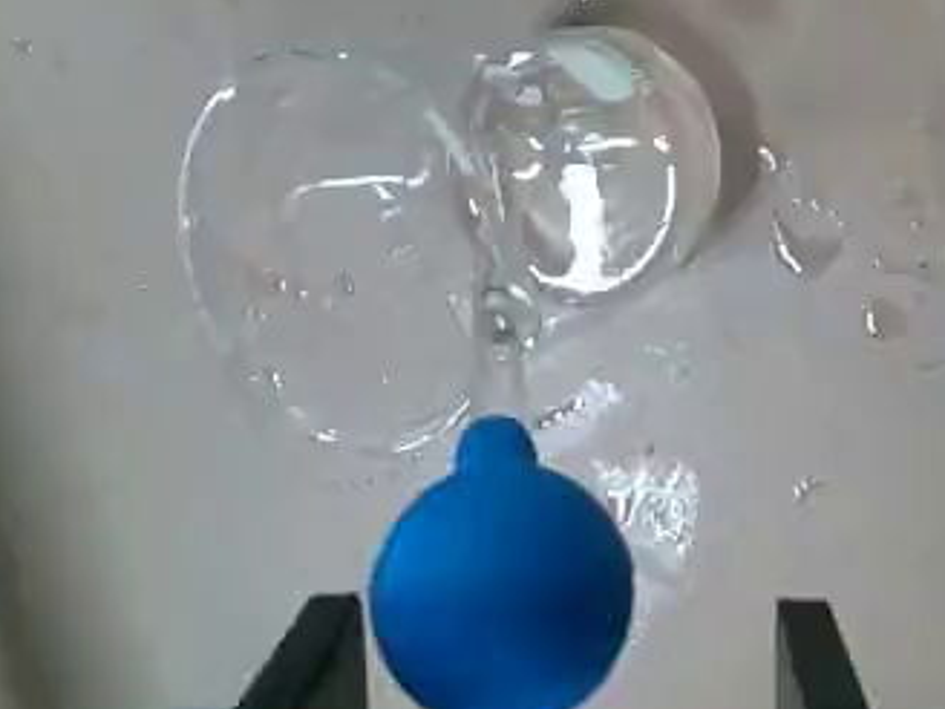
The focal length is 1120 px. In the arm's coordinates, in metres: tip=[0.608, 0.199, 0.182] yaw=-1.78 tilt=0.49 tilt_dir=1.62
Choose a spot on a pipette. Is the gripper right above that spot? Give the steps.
Pipette: pixel (499, 572)
Spot straight below the gripper: (573, 640)
Offset right in the picture ≈ 0.002 m
Offset up in the picture ≈ 0.020 m
Picture right, in the arm's axes = (cos(yaw), sin(yaw)) = (cos(-1.78), sin(-1.78)) = (-0.208, -0.978)
Picture up, in the arm's axes = (-sin(yaw), cos(yaw)) = (0.978, -0.208)
Move = offset right · picture right + offset up · picture up = 0.002 · (-0.208, -0.978) + 0.020 · (0.978, -0.208) = (0.019, -0.006) m
Target = tip + move = (0.608, 0.199) + (0.019, -0.006) = (0.627, 0.193) m
Distance to move = √(0.019² + (-0.006)²) = 0.01992 m
Lined up (within 0.02 m)? 0.01992 < 0.02, so yes
